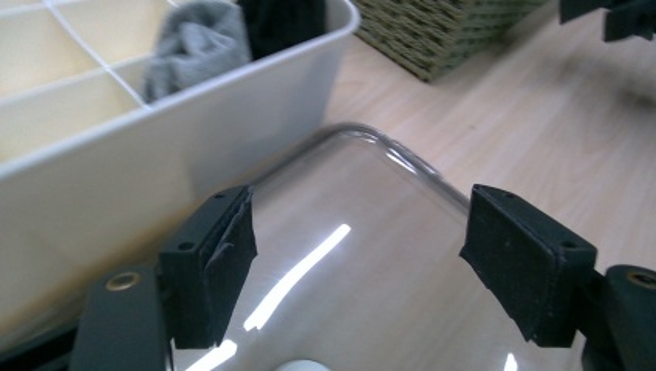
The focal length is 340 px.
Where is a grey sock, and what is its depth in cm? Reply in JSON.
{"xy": [203, 50], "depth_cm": 14.8}
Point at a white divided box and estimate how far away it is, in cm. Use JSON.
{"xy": [115, 161], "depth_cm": 11.8}
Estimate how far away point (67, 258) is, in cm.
13.7
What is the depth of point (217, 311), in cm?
7.3
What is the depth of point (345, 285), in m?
0.171
